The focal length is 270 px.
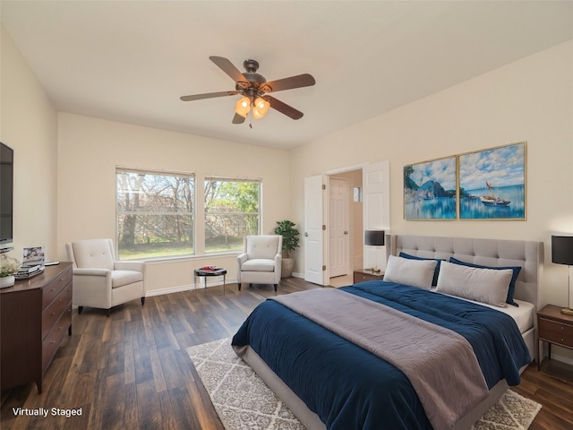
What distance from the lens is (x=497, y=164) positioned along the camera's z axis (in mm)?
2881

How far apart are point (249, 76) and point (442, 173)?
2.61 metres

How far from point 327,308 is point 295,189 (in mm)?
4138

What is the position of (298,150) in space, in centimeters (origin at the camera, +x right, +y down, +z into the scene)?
(27, -145, 602)

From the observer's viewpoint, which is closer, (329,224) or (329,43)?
(329,43)

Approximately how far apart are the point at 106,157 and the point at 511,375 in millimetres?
5553

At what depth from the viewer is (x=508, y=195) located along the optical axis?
279 cm

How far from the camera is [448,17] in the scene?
2123 millimetres

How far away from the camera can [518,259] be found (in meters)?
2.65

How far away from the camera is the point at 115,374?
90.2 inches

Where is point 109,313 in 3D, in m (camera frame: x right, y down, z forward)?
(-2.43, 1.35, 3.65)

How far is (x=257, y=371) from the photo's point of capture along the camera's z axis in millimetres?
2258

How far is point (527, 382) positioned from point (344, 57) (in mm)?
3313

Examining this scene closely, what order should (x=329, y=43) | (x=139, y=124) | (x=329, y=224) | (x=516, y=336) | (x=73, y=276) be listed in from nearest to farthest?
(x=516, y=336) < (x=329, y=43) < (x=73, y=276) < (x=139, y=124) < (x=329, y=224)

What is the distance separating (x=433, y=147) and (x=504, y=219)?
3.92ft

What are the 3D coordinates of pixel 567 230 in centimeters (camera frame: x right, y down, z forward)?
(257, 14, 243)

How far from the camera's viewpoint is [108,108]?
3885mm

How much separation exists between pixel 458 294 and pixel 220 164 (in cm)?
450

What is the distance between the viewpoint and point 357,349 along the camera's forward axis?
62.9 inches

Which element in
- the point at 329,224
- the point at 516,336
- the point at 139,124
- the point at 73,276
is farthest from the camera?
the point at 329,224

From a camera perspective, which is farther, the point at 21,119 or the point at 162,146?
the point at 162,146

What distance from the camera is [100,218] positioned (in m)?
4.31
